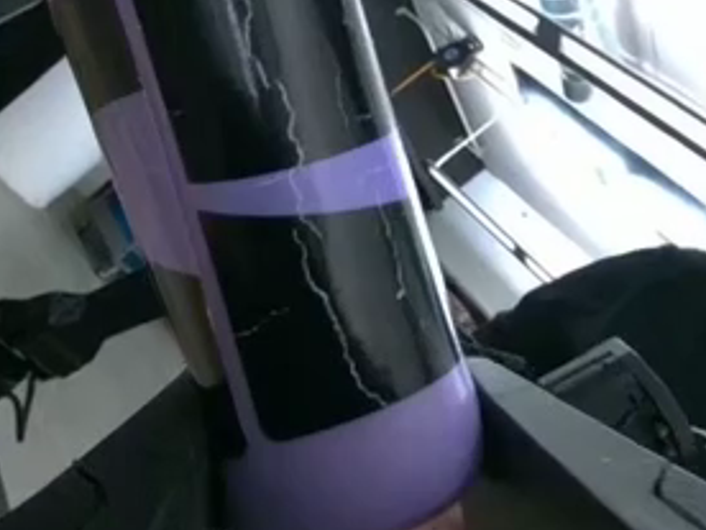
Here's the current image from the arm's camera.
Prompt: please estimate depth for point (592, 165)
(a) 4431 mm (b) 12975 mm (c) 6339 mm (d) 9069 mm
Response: a

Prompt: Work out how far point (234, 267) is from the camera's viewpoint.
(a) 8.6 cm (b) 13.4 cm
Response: a

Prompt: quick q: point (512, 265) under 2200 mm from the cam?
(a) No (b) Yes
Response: a

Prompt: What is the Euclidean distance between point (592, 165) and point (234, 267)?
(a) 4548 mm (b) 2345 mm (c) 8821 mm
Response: a

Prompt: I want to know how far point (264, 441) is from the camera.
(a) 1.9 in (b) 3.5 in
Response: b

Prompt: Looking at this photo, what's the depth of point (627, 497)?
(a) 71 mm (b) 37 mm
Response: a

